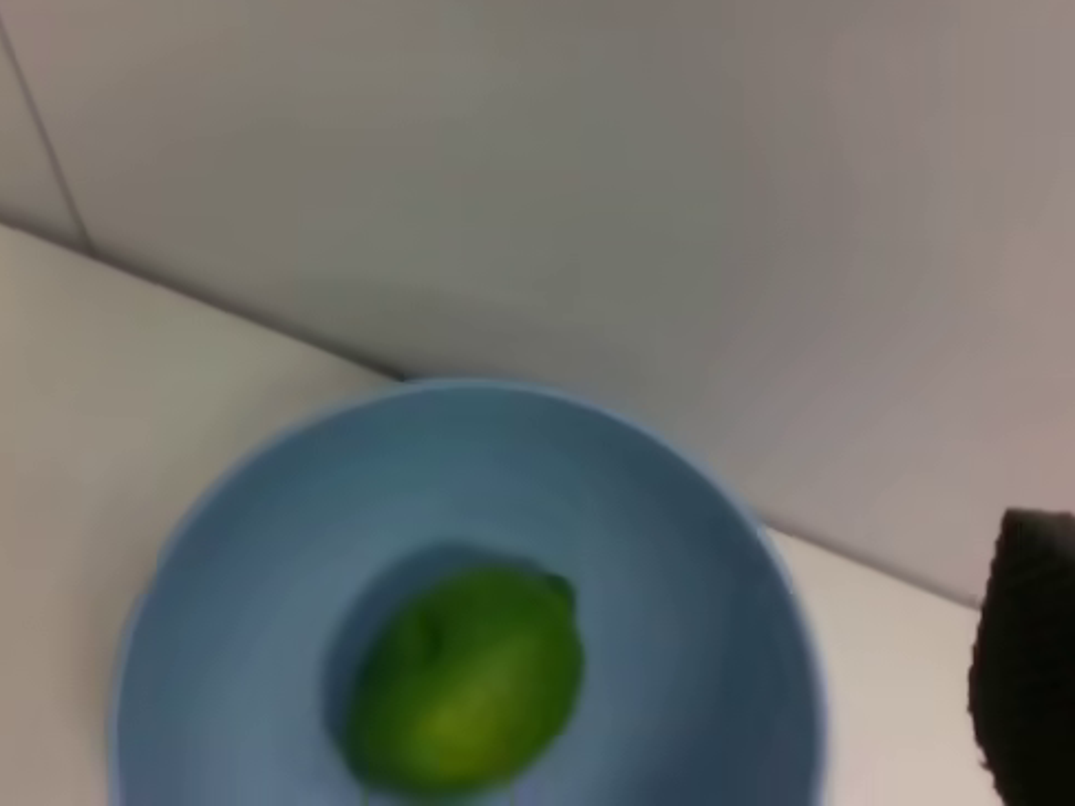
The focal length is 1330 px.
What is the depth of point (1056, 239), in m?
0.295
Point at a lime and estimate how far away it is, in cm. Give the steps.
Location: (471, 679)
Edge pixels: (364, 658), (572, 706)
Span in the image = sqrt((572 - 364)**2 + (706 - 658)**2) = 213 px
Physical span ~ 6.2 cm
Depth = focal length * physical span / span in the image = 1330 * 6.2 / 213 = 38.7 cm
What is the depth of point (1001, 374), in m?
0.345
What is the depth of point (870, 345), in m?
0.359
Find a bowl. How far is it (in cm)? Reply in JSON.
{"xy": [422, 480], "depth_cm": 42.2}
